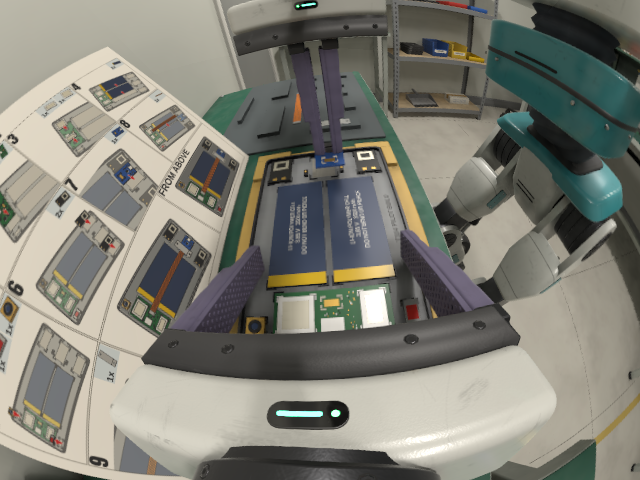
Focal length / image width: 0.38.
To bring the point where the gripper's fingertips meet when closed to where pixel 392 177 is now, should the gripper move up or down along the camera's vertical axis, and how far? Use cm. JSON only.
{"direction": "up", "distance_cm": 8.4}

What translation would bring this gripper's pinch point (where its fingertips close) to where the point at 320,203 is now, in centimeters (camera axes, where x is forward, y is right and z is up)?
(5.0, -0.8, 4.8)

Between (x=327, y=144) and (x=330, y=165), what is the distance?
0.131ft

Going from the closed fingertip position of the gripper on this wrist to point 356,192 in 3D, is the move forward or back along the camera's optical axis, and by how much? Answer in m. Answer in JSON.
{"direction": "forward", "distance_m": 0.052}

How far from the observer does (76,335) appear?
4.03 inches

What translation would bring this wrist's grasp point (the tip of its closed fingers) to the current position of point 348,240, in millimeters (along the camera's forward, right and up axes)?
(17, 17, 9)

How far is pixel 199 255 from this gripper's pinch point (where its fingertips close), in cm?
13.3

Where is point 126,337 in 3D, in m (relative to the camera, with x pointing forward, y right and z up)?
(0.137, -0.149, -0.075)

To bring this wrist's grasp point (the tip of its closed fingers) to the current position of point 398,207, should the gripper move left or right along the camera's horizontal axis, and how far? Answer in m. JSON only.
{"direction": "right", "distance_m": 0.073}

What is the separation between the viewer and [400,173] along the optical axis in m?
0.281

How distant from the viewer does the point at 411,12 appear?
1.341m

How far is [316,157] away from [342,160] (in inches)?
1.21

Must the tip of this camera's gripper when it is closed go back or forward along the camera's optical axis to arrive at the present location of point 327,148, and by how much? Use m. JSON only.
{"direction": "forward", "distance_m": 0.065}

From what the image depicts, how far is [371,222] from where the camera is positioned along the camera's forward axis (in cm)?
23.3

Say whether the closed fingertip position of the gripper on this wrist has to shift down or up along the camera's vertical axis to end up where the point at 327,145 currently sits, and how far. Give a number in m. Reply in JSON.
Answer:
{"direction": "up", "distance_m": 0.121}

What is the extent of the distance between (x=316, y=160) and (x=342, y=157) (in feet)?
0.095

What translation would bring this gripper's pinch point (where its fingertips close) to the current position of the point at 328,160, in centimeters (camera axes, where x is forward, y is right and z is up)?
(5.1, 0.0, 9.7)

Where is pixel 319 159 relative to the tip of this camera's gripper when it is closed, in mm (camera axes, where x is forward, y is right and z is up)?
(54, -9, 99)

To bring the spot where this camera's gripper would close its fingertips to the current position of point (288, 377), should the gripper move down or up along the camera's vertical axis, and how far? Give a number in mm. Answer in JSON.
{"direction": "down", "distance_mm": 28}

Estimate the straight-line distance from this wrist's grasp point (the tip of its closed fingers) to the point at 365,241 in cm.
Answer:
3.6
